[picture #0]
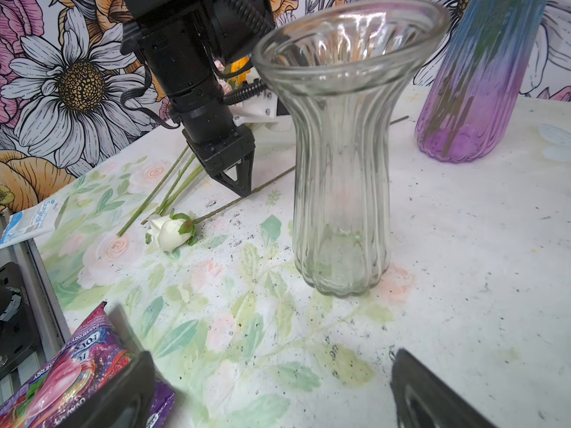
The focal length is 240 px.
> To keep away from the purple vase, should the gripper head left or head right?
Left.
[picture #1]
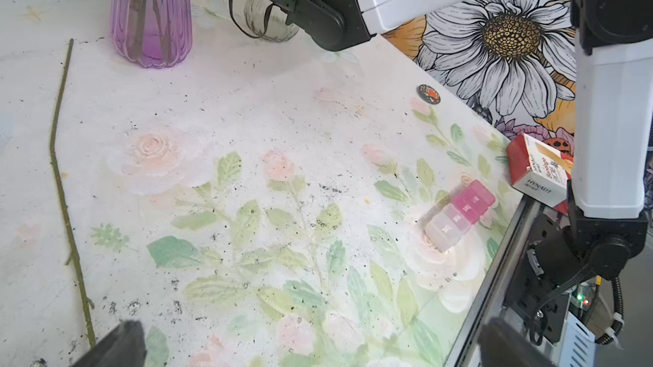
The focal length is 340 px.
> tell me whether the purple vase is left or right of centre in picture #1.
Left.
